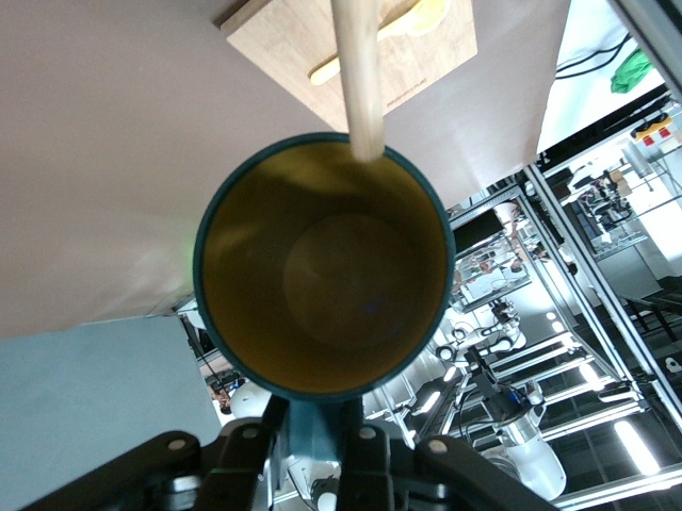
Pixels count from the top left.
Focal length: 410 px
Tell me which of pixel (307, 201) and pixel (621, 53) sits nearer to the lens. pixel (307, 201)
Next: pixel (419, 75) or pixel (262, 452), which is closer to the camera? pixel (262, 452)
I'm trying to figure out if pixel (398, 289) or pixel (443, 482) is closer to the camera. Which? pixel (443, 482)
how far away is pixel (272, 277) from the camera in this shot about 6.7 inches
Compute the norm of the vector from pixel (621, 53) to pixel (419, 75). about 25.8 inches
